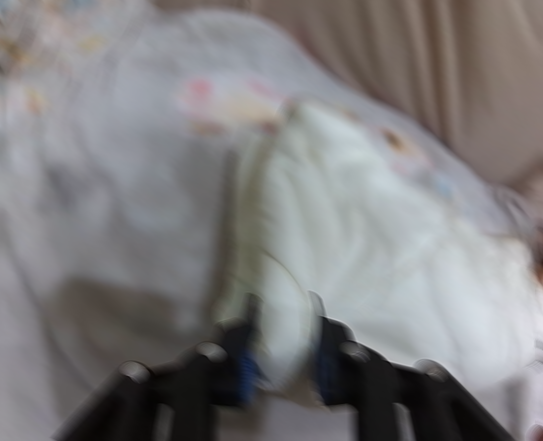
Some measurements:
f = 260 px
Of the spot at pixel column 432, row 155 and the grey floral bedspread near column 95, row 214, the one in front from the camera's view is the grey floral bedspread near column 95, row 214.
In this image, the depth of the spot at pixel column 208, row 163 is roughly 235 mm.
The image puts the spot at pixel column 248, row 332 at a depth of 84 mm.
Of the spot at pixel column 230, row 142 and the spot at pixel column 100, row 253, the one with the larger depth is the spot at pixel column 230, row 142.
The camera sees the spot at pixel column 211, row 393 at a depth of 60 mm.
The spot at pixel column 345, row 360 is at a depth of 67 mm.
